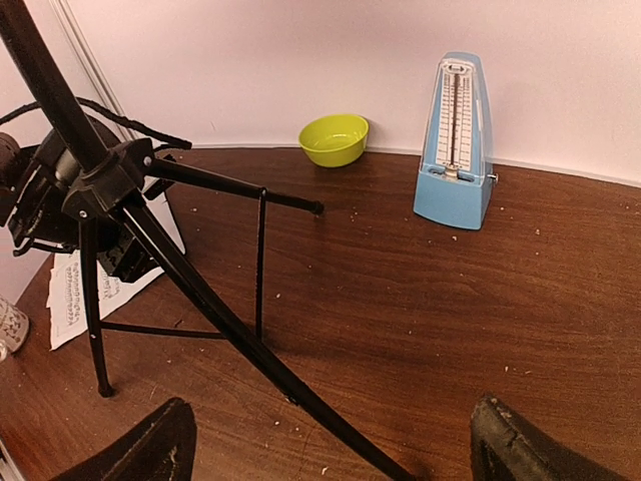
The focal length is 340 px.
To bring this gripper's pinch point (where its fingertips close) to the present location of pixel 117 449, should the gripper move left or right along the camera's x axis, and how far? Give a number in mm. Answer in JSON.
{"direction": "left", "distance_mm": 51}

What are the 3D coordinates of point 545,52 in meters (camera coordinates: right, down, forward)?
(0.294, -0.248, 0.341)

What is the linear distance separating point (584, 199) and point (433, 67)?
291 mm

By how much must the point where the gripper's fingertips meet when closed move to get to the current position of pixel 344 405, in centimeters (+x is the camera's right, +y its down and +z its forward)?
(1.6, 10.4, 20.5)

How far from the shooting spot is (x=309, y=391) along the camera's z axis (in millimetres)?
194

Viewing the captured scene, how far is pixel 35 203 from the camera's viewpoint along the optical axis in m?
0.225

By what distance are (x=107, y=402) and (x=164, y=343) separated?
117mm

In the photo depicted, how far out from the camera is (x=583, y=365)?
257 millimetres

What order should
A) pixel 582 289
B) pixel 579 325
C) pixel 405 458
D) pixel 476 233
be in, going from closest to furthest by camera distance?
pixel 405 458, pixel 579 325, pixel 582 289, pixel 476 233

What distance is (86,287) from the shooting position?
0.213 metres

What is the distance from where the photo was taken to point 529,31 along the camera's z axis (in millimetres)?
331

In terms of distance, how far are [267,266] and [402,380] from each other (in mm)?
221

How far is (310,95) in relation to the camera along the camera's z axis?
0.544m

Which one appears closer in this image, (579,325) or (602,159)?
(579,325)

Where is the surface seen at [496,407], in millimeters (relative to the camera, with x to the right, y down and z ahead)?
(47, 46, 77)

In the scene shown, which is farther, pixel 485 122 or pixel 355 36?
pixel 355 36

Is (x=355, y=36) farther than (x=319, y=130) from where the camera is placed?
No

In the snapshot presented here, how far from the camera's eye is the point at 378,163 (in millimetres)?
523

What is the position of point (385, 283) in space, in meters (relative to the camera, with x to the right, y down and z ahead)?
(0.068, 0.050, 0.379)

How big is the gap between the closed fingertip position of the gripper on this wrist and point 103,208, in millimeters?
144

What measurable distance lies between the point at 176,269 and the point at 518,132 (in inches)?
19.52

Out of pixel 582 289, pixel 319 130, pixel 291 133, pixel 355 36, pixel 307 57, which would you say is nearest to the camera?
pixel 582 289

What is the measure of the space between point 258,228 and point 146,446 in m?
0.402

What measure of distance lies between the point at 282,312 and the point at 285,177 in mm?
248

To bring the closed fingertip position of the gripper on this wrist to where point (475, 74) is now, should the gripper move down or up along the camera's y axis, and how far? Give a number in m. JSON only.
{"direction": "up", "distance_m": 0.218}

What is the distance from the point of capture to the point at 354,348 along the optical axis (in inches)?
13.22

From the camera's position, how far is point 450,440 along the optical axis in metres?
0.252
